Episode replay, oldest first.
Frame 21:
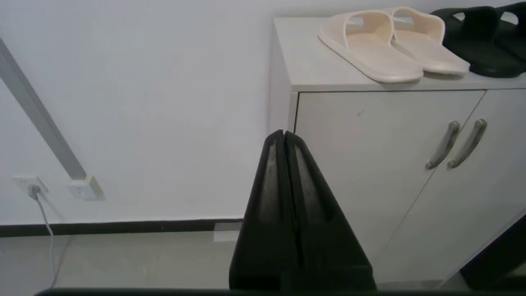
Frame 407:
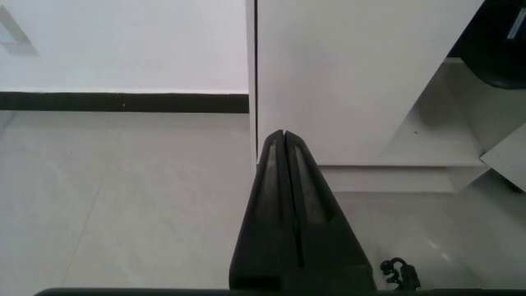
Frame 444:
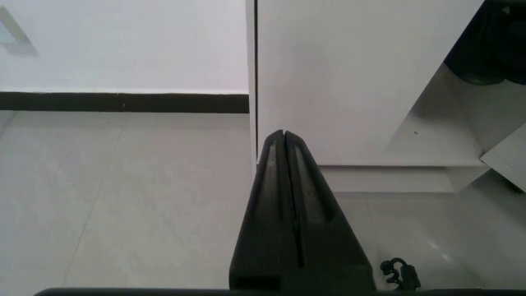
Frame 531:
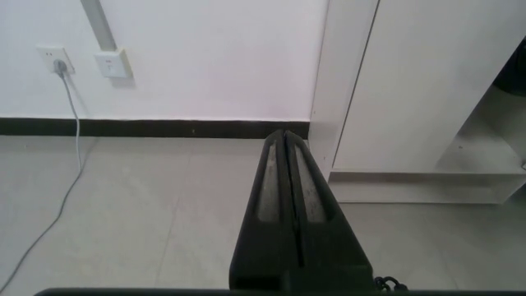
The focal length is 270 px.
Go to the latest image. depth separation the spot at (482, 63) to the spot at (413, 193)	10.2 in
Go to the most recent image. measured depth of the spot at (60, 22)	22.6 in
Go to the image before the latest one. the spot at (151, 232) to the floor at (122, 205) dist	3.5 in
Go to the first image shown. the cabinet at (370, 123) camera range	12.6 in
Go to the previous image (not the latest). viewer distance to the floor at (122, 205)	21.5 in
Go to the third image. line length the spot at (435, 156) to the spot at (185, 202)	19.2 in
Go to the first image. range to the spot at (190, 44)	19.3 in
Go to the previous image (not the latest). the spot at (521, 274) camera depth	19.4 in
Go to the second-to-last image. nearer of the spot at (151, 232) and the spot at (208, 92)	the spot at (151, 232)
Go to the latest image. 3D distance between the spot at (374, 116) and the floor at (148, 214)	20.3 in
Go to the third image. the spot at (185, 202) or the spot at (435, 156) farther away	the spot at (185, 202)
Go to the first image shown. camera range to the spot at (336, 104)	11.7 in
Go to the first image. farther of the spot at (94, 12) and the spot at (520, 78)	the spot at (94, 12)
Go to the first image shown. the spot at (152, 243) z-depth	32.7 in
